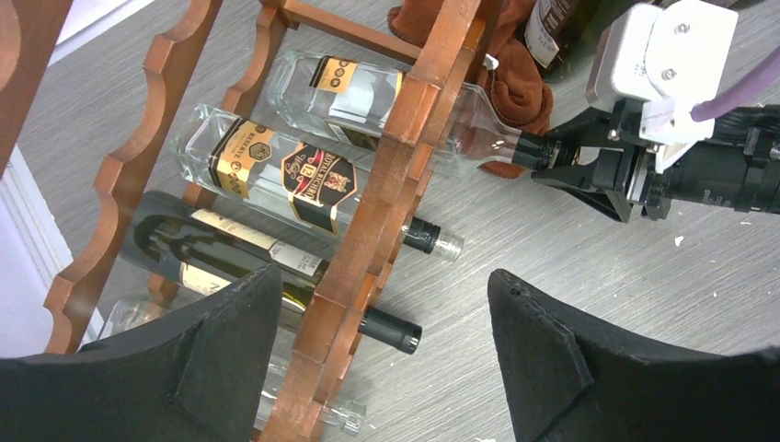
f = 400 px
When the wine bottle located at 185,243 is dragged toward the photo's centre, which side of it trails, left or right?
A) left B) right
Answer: A
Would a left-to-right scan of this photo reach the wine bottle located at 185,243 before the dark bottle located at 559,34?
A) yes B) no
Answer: A
